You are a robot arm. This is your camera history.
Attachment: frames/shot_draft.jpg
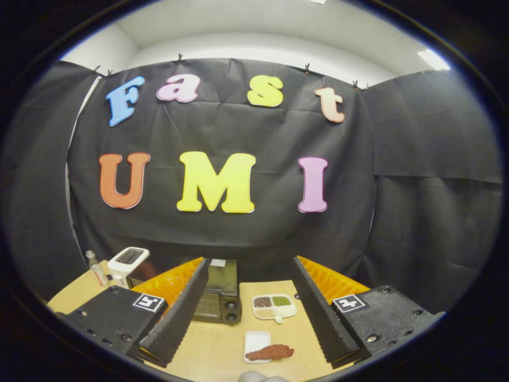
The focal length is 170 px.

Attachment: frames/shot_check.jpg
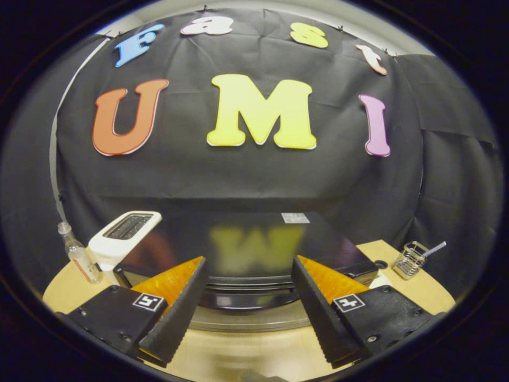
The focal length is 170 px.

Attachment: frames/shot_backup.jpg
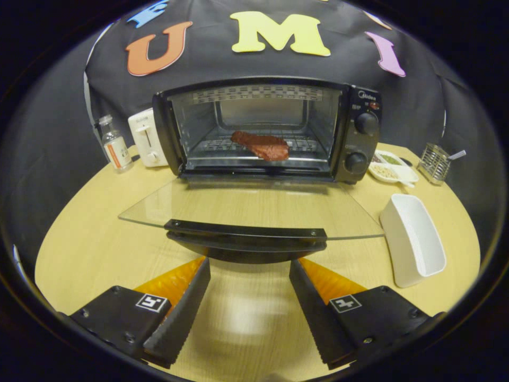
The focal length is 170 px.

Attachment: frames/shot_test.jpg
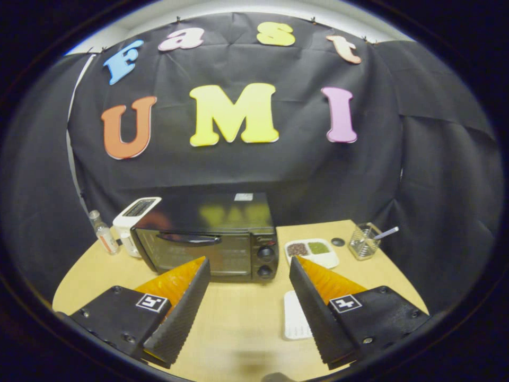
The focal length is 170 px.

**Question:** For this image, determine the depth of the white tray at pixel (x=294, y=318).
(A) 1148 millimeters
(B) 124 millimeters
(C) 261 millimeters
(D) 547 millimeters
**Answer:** (C) 261 millimeters

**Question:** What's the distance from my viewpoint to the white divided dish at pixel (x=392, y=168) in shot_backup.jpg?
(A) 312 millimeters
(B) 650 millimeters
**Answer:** (A) 312 millimeters

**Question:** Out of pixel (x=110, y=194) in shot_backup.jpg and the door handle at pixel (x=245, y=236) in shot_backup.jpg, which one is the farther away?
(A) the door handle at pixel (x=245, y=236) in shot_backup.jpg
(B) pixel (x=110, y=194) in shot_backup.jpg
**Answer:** (B) pixel (x=110, y=194) in shot_backup.jpg

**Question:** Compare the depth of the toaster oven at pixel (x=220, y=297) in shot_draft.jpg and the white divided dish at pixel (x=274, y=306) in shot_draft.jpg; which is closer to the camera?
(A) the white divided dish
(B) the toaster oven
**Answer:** (B) the toaster oven

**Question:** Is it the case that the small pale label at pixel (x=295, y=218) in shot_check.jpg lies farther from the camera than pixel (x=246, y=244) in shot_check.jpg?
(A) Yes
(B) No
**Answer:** (A) Yes

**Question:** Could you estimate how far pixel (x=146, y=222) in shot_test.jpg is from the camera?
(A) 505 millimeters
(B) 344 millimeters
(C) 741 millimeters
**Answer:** (B) 344 millimeters

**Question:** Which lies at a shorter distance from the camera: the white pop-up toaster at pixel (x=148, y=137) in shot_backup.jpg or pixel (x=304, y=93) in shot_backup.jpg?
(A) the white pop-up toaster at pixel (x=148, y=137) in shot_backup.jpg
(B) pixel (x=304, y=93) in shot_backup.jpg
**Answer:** (B) pixel (x=304, y=93) in shot_backup.jpg

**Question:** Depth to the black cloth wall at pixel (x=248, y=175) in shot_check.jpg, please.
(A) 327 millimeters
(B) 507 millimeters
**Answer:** (B) 507 millimeters

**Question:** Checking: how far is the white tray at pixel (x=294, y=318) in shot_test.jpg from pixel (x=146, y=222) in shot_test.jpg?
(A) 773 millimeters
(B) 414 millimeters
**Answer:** (B) 414 millimeters

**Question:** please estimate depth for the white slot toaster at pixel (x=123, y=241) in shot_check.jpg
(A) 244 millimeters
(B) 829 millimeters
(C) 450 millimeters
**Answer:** (A) 244 millimeters

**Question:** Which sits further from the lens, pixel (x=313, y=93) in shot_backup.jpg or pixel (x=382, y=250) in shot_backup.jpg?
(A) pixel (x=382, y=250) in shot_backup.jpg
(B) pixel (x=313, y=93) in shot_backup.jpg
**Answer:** (B) pixel (x=313, y=93) in shot_backup.jpg

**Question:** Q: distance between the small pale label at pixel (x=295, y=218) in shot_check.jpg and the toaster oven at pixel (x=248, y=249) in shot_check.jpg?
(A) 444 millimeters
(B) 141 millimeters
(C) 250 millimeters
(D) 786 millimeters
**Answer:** (B) 141 millimeters

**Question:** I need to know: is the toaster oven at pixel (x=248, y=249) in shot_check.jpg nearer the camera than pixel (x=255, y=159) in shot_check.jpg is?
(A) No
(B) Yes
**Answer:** (B) Yes

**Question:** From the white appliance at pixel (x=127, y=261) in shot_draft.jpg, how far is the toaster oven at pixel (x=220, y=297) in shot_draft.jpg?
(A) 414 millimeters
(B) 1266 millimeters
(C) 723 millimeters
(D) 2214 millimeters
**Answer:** (A) 414 millimeters

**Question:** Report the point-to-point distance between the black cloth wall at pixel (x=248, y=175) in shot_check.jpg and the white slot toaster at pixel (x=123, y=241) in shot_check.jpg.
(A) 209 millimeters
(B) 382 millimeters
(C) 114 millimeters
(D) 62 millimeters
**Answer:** (B) 382 millimeters

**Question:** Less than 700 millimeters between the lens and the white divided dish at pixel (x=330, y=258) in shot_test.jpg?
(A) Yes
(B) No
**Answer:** (A) Yes

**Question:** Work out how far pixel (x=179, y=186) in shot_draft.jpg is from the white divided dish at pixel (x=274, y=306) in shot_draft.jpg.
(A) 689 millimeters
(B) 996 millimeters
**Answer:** (A) 689 millimeters

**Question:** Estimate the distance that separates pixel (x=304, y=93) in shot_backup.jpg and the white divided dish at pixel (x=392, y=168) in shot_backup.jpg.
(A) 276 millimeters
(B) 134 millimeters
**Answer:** (A) 276 millimeters

